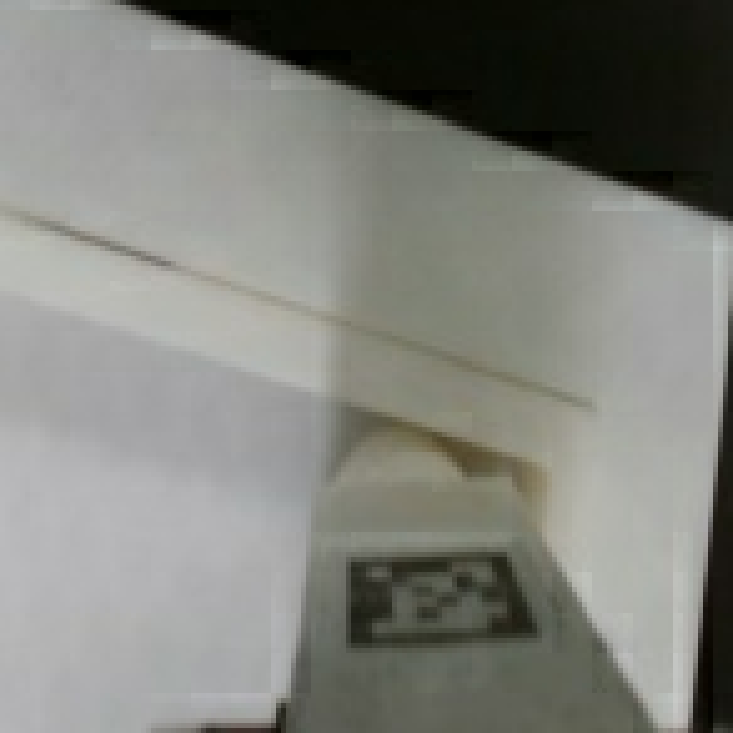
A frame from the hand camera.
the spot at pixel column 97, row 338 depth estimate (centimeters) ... 15
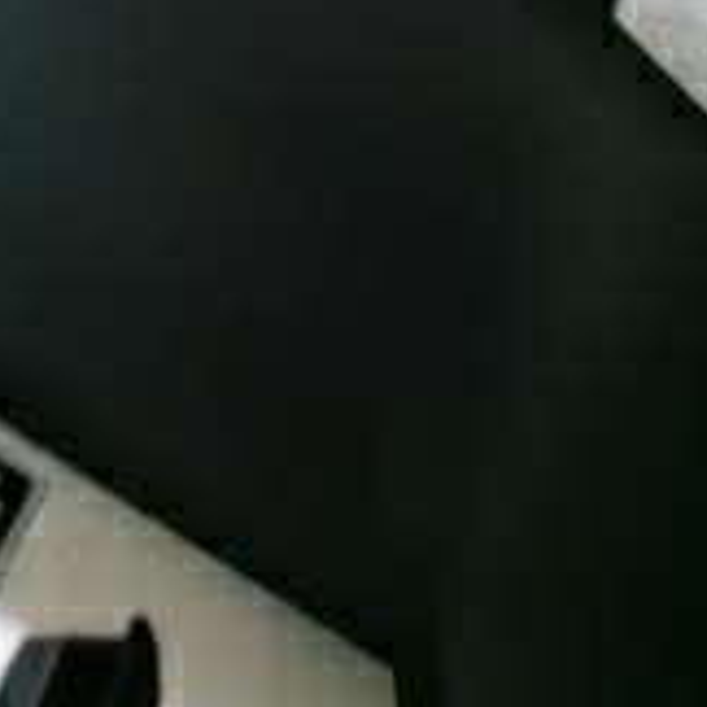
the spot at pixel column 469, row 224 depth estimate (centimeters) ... 13
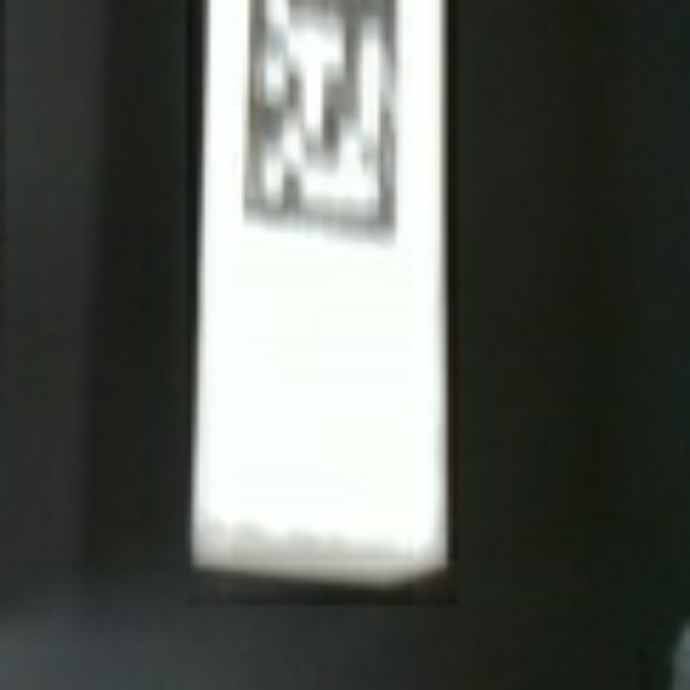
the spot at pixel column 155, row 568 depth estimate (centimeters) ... 13
